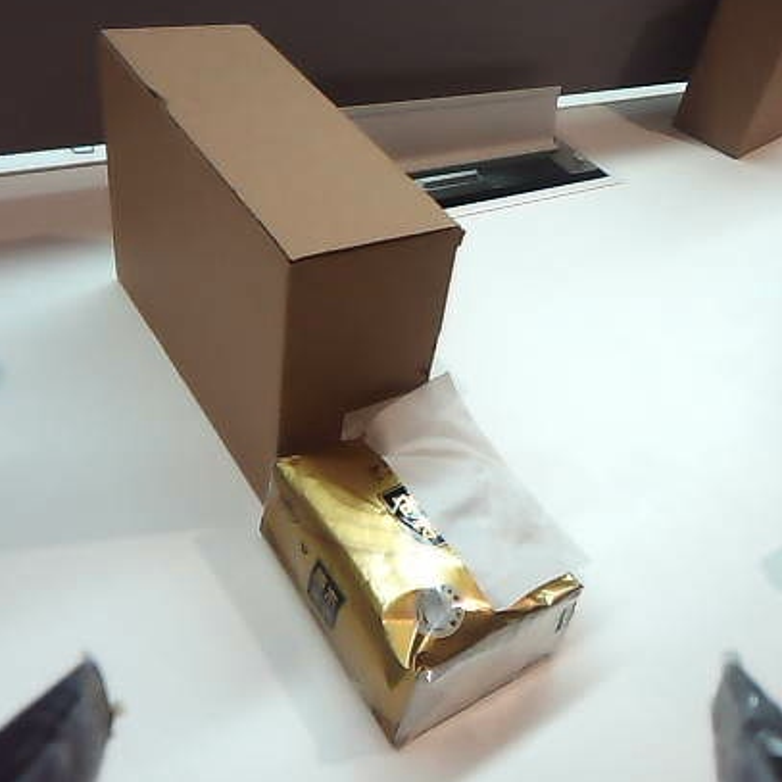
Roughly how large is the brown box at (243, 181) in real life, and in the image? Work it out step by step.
Actual size ~ 25.4 cm
Edge pixels: (147, 29), (382, 399)
Apparent size = sqrt((382 - 147)**2 + (399 - 29)**2) = 438 px
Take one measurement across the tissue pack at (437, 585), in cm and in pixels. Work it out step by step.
Actual size ~ 13.7 cm
Edge pixels: (351, 443), (499, 686)
Apparent size = sqrt((499 - 351)**2 + (686 - 443)**2) = 285 px
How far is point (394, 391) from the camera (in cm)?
46.4
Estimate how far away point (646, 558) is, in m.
0.513
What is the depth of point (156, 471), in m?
0.480
